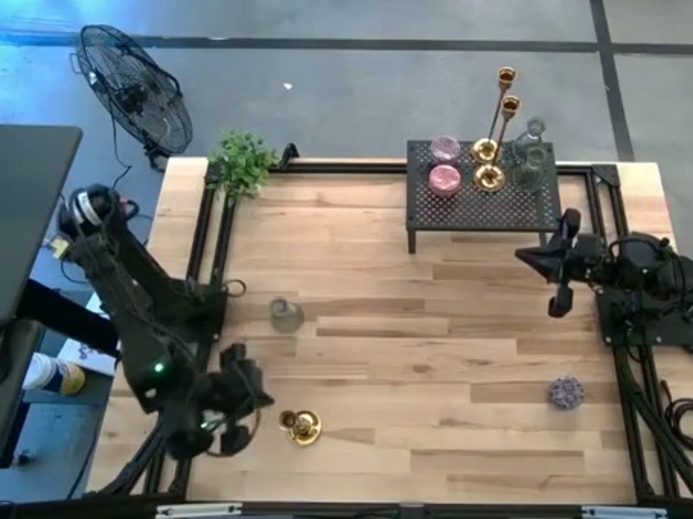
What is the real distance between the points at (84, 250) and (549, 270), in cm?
71.6
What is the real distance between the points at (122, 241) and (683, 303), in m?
0.971
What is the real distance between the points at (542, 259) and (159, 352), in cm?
61.5
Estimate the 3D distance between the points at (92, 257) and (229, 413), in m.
0.324
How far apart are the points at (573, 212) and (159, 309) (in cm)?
75.9
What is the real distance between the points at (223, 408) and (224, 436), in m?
0.042
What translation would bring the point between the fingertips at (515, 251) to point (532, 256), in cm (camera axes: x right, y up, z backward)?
2.6, -0.8, 1.4
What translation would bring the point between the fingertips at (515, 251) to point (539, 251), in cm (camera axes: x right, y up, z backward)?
3.9, 0.0, 1.3
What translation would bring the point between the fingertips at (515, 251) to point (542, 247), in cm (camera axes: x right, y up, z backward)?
4.5, 0.8, 1.1
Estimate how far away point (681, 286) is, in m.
0.793
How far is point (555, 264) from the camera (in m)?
0.815
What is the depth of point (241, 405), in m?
0.795
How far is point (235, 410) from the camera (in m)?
0.803
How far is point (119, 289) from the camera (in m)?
0.671
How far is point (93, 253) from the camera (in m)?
0.661
